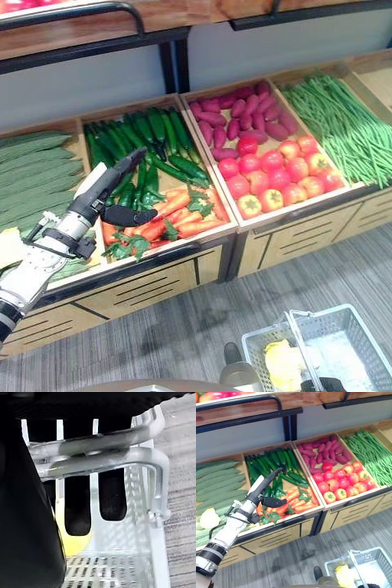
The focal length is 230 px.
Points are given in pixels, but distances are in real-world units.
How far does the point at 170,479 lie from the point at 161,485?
1.650 ft

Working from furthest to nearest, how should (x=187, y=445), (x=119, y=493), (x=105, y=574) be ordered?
1. (x=187, y=445)
2. (x=105, y=574)
3. (x=119, y=493)

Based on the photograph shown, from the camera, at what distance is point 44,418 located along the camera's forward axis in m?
0.068

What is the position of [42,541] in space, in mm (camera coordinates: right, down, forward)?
(-18, 17, 73)

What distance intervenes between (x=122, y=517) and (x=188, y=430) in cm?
61.1

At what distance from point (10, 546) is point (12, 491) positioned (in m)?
0.019

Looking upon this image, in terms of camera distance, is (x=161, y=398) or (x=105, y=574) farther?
(x=105, y=574)

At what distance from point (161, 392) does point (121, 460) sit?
0.132 feet

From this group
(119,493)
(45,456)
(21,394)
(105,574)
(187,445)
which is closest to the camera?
(21,394)

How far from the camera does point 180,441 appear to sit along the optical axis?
2.185 feet

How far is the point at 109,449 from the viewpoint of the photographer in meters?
0.094

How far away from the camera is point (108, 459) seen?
0.094 metres

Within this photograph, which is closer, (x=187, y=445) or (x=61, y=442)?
(x=61, y=442)

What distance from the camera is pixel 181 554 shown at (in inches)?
22.90

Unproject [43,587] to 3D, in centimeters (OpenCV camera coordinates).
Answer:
(-2.1, 3.7, 8.7)

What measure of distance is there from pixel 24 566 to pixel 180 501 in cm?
58.9

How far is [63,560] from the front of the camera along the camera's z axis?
89mm

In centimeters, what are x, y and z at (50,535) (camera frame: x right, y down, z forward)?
(-1.6, 1.5, 7.7)

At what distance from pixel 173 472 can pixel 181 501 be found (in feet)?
0.258

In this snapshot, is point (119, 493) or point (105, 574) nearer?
point (119, 493)

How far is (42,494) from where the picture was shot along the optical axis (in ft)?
0.234

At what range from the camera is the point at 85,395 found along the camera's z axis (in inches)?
2.15

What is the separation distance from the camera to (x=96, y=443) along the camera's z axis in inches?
3.64
